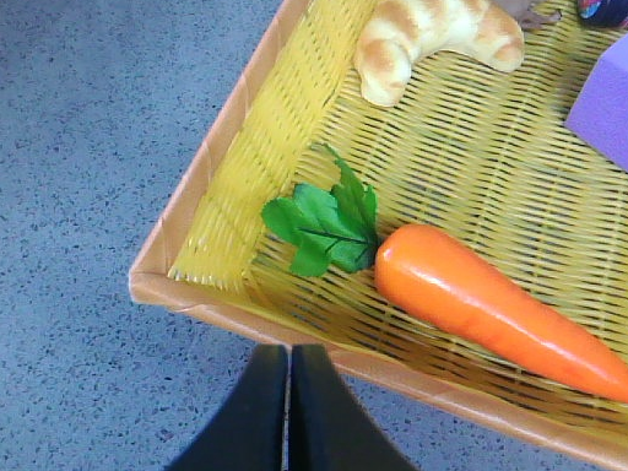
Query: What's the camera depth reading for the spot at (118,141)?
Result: 36.2 cm
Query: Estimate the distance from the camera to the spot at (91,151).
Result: 35.7 cm
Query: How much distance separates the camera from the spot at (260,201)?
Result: 31.2 cm
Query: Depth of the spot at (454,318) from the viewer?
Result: 28.4 cm
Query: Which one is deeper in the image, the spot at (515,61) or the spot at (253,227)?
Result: the spot at (515,61)
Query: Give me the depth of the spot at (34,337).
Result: 30.3 cm
